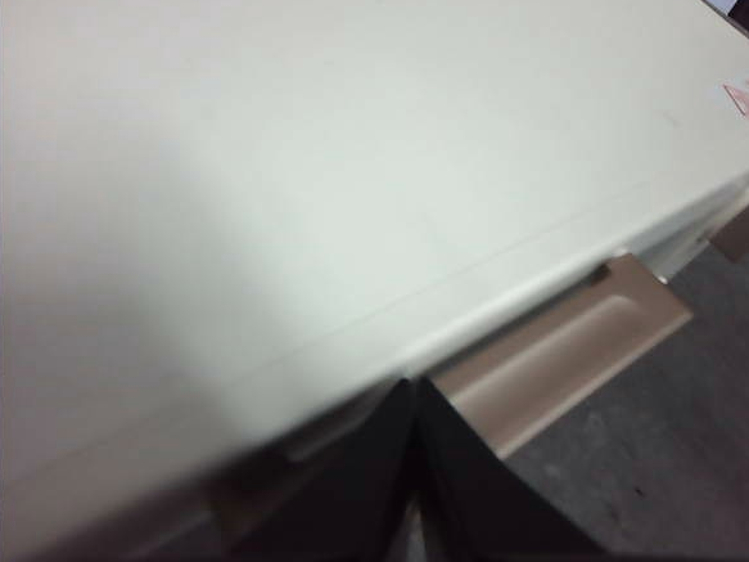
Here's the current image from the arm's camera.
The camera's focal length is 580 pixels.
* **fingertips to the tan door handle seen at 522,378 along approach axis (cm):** 1.7
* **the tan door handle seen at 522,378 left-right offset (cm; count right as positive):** 2.5
